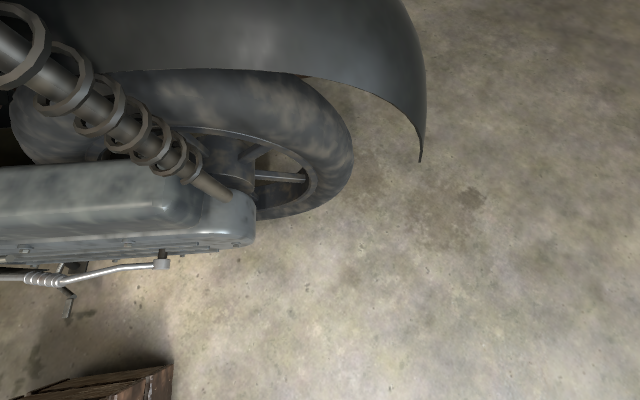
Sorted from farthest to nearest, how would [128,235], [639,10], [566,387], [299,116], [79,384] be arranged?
[639,10], [566,387], [79,384], [128,235], [299,116]

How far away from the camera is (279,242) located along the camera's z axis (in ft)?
2.169

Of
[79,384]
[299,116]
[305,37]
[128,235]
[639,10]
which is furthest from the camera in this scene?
[639,10]

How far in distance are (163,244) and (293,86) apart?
1.026ft

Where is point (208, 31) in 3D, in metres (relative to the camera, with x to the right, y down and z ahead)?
(-0.070, -0.106, 0.150)

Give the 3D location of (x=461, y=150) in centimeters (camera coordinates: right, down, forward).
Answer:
(44.1, -15.4, 74.9)

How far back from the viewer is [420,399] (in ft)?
1.777

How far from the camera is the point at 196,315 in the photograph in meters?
0.603

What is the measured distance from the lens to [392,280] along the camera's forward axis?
0.625m

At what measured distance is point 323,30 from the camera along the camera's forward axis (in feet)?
0.530

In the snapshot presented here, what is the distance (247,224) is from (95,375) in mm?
569

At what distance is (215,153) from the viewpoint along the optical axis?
39.0 cm

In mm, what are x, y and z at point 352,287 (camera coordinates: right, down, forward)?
(84, 226, 621)

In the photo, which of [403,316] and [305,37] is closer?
[305,37]

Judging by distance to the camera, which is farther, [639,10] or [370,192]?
[639,10]

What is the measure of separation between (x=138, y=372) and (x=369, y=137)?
84.4 centimetres

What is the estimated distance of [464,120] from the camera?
785 mm

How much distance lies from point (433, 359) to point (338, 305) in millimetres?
250

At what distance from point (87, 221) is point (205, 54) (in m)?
0.233

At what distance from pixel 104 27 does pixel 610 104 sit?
4.251 ft

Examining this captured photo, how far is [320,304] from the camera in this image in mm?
609

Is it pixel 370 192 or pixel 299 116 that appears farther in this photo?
pixel 370 192

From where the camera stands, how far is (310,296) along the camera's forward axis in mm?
615
